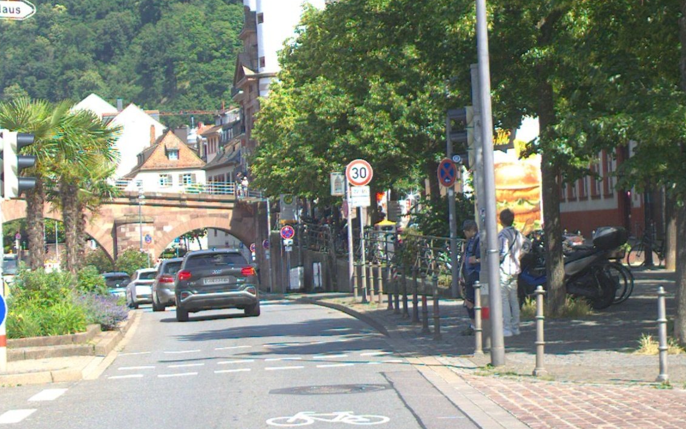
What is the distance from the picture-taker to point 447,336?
30.2m

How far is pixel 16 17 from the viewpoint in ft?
87.1

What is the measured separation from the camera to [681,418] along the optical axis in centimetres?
1620

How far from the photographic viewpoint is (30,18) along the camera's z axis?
26.6 meters

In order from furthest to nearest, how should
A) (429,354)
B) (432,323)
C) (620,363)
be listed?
(432,323), (429,354), (620,363)

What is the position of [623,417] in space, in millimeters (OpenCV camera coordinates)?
(2215, 1595, 16442)

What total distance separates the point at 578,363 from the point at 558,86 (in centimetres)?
900

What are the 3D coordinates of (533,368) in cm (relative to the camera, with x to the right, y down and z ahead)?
(205, 165, 2240)

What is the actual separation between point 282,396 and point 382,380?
1.85 m

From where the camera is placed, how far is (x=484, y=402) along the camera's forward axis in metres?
18.4

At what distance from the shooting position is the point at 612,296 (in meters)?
32.5

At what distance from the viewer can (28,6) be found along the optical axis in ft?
87.6

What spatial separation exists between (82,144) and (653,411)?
66.3 ft

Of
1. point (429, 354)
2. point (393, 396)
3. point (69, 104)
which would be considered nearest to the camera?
point (393, 396)

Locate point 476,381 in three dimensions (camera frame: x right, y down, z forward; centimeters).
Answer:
(135, 167, 2096)

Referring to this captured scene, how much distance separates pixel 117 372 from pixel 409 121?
2774 centimetres

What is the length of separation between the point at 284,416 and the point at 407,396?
207cm

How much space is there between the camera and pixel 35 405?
66.9ft

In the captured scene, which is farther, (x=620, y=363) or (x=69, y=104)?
(x=69, y=104)

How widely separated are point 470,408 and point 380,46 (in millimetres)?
13833

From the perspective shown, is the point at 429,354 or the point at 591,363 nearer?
the point at 591,363

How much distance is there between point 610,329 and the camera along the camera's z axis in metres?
29.2
